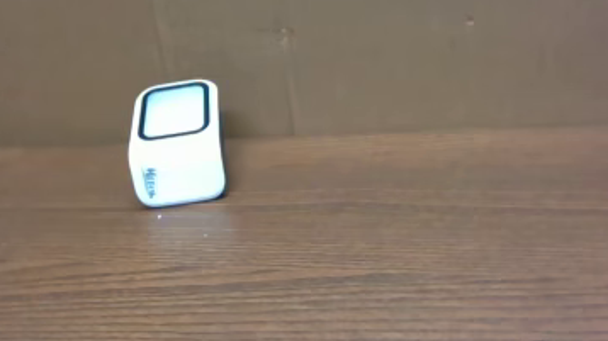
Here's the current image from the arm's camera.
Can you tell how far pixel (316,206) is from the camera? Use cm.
50.6 centimeters
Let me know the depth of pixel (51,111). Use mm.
721 millimeters
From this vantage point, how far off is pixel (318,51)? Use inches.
24.0 inches
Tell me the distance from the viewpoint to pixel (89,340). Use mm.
372 millimeters
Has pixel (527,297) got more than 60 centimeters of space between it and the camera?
No
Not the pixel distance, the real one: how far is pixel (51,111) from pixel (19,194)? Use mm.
161 millimeters
